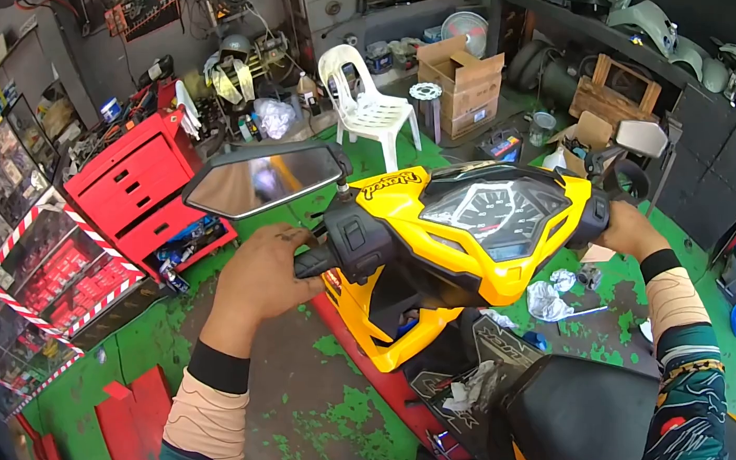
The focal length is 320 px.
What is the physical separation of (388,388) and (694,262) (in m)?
2.013

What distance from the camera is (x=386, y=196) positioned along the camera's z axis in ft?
1.180

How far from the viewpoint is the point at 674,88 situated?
104.0 centimetres

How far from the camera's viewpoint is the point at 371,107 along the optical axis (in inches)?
71.22

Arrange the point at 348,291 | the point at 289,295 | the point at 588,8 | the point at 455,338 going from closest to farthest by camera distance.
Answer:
the point at 289,295 < the point at 348,291 < the point at 455,338 < the point at 588,8

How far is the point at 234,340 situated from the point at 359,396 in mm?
1198

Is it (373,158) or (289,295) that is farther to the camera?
(373,158)

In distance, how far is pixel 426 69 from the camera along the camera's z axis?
1880 millimetres

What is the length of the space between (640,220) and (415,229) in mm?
373

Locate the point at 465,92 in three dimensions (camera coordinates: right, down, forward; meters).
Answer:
(0.602, -0.869, 1.836)

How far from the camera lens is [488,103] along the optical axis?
2.021m

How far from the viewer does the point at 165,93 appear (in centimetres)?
136.7

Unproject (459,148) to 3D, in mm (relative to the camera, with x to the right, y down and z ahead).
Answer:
(627, -568, 2124)

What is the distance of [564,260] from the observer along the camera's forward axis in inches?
57.48

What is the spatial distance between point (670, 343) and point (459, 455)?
99.8 cm

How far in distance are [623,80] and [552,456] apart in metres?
2.048

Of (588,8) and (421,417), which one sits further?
(588,8)

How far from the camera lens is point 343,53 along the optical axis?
1.620 m

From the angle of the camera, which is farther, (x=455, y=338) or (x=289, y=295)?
(x=455, y=338)

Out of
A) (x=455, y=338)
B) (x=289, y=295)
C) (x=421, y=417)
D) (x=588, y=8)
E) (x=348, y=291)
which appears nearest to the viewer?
(x=289, y=295)

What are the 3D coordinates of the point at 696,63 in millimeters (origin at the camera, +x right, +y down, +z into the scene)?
(1615, -797, 786)

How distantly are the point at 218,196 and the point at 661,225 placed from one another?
7.988 feet

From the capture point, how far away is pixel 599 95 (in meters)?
1.500
